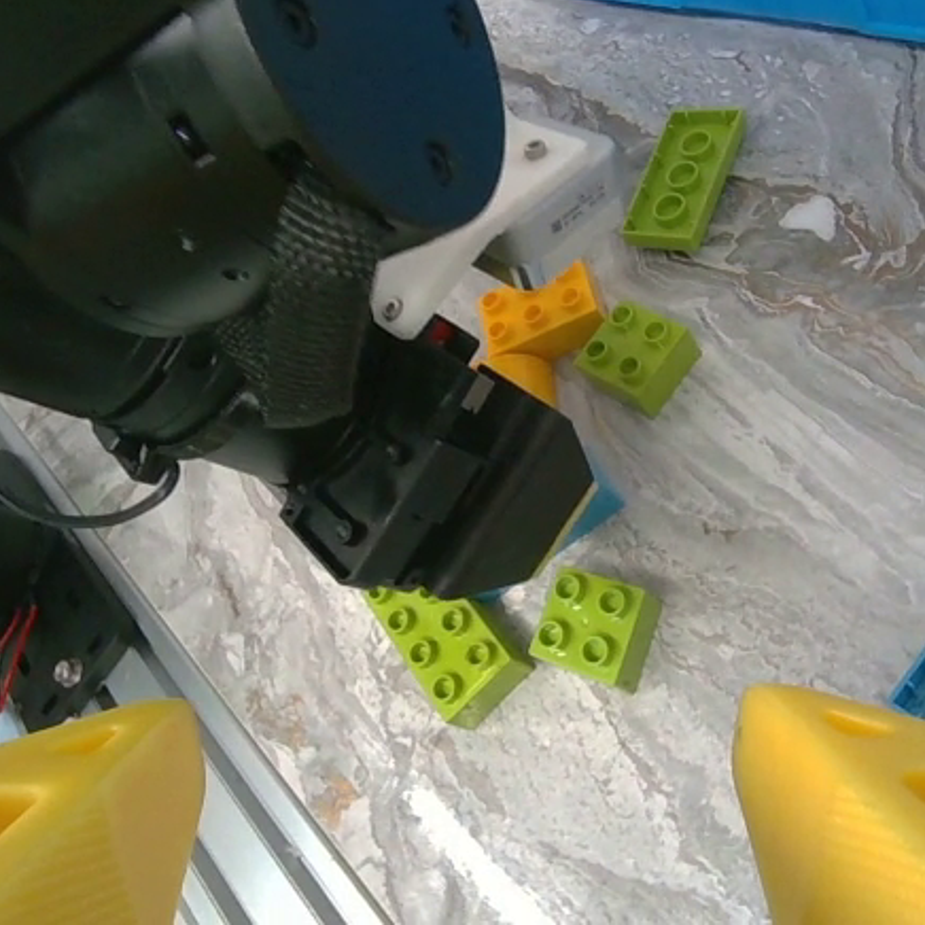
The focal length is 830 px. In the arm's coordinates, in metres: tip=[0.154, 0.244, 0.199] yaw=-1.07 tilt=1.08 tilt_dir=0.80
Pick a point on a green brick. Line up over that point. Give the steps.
Green brick: pixel (597, 626)
Where the gripper would land: (789, 846)
Offset right in the picture: about -0.042 m
Offset up in the picture: about 0.065 m
Picture right, in the arm's axes = (cos(yaw), sin(yaw)) = (cos(-1.07), sin(-1.07)) = (0.480, -0.877)
Picture up, in the arm's axes = (-sin(yaw), cos(yaw)) = (0.877, 0.480)
Move = offset right * picture right + offset up * picture up = -0.042 * (0.480, -0.877) + 0.065 * (0.877, 0.480) = (0.037, 0.068) m
Target = tip + move = (0.154, 0.244) + (0.037, 0.068) = (0.191, 0.312) m
Distance to move = sqrt(0.037^2 + 0.068^2) = 0.077 m
Lined up already (within 0.02 m)? 0.077 >= 0.02, so no
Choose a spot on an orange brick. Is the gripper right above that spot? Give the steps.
Orange brick: pixel (546, 321)
Where the gripper would land: (789, 846)
Offset right in the picture: about -0.047 m
Offset up in the picture: about 0.187 m
Picture right, in the arm's axes = (cos(yaw), sin(yaw)) = (cos(-1.07), sin(-1.07)) = (0.480, -0.877)
Picture up, in the arm's axes = (-sin(yaw), cos(yaw)) = (0.877, 0.480)
Move = offset right * picture right + offset up * picture up = -0.047 * (0.480, -0.877) + 0.187 * (0.877, 0.480) = (0.141, 0.131) m
Target = tip + move = (0.154, 0.244) + (0.141, 0.131) = (0.295, 0.375) m
Distance to move = sqrt(0.141^2 + 0.131^2) = 0.192 m
Lined up (within 0.02 m)? 0.192 >= 0.02, so no
